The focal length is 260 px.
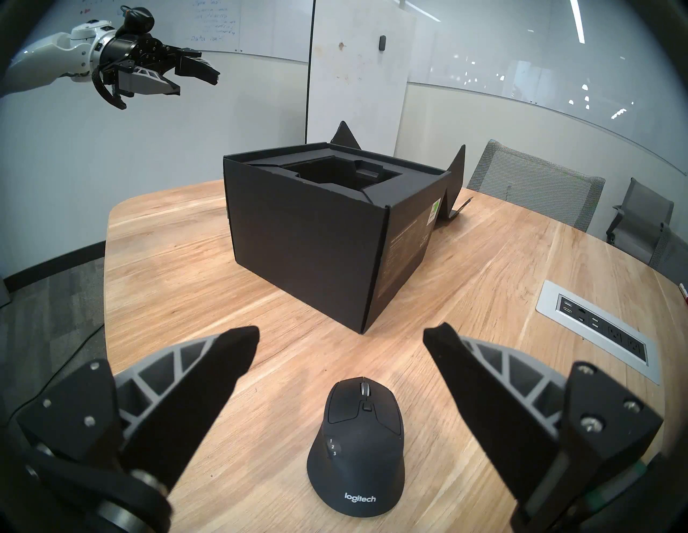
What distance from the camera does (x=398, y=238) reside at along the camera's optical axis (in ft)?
0.827

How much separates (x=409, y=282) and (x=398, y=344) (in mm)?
125

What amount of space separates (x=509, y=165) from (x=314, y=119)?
5.006 ft

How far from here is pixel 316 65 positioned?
68.37 inches

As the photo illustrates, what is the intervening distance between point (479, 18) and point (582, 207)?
230.6 cm

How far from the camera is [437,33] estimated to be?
7.116 feet

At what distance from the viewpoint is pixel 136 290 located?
1.012 feet

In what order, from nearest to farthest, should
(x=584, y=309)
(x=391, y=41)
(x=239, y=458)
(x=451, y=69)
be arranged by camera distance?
(x=239, y=458) < (x=584, y=309) < (x=391, y=41) < (x=451, y=69)

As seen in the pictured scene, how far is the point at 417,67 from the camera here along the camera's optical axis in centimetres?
243.8

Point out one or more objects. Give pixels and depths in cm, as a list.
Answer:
- black mouse (357,447): 15.9 cm
- box (305,241): 27.8 cm

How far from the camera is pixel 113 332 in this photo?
0.249 m

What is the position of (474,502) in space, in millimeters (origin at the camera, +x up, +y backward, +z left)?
(-185, -156, -101)

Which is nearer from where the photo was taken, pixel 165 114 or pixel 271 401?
pixel 271 401

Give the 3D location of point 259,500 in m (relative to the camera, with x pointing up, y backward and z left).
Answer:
(-0.168, -0.151, 0.057)

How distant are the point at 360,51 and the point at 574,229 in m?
2.064

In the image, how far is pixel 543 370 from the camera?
64mm

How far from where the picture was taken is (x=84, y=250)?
1444mm

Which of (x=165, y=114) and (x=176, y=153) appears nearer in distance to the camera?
(x=165, y=114)
